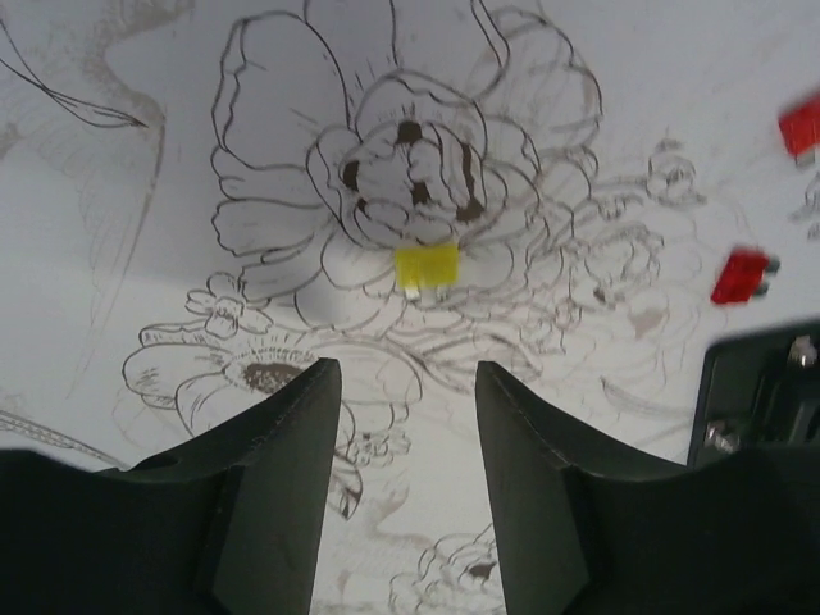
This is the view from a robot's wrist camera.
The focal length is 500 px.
Estimate the physical length of the yellow fuse from the picture. Answer: 19 mm
Depth reading at the yellow fuse? Answer: 154 mm
For my lab report, what is the width of the yellow fuse? Answer: 13 mm
